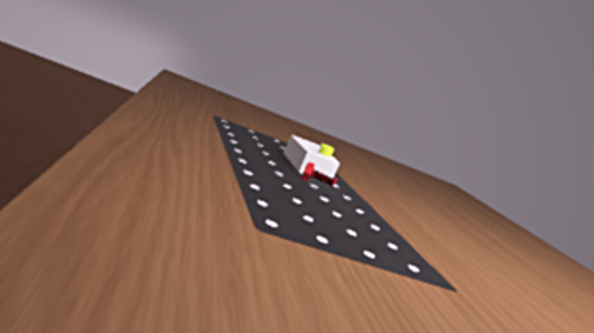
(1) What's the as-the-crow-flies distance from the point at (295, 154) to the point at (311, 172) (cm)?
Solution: 9.3 centimetres
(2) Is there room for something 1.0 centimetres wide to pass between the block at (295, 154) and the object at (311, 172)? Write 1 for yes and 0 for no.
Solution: 1
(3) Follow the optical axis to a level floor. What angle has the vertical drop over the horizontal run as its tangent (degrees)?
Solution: 10 degrees
